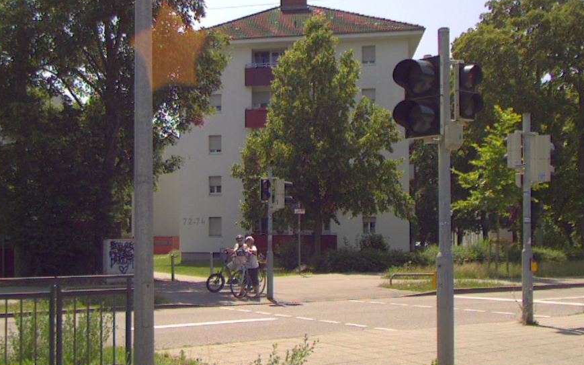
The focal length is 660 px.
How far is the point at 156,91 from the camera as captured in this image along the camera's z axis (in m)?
19.2

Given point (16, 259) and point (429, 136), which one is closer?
point (429, 136)

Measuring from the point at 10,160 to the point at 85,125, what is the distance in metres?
2.81

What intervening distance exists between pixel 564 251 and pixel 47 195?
89.0ft

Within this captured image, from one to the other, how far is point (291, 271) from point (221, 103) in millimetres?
22381

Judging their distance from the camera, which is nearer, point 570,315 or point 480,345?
point 480,345

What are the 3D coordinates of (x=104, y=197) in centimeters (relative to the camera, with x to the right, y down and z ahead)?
(-640, 48, 2199)

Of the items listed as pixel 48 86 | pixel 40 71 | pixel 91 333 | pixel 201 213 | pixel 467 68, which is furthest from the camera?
pixel 201 213

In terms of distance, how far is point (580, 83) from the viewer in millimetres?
38763

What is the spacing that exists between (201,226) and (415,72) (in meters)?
38.1

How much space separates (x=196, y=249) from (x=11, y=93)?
78.4 ft

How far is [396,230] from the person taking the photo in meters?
43.3

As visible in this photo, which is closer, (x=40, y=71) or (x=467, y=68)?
(x=467, y=68)

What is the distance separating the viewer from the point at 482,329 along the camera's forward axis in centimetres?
937

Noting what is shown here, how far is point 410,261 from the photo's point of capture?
81.6 ft

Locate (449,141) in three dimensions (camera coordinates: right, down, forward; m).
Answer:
(1.50, -0.38, 6.73)

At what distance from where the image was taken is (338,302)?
1464cm

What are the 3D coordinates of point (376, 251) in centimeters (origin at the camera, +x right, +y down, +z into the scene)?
(344, 283, 2846)

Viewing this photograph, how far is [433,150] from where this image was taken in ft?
22.3

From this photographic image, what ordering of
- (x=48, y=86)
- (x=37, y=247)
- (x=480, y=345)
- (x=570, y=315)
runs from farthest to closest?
(x=48, y=86) → (x=37, y=247) → (x=570, y=315) → (x=480, y=345)

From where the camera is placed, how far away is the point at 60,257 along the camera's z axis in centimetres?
2178

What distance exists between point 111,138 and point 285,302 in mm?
11134

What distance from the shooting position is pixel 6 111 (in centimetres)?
2210
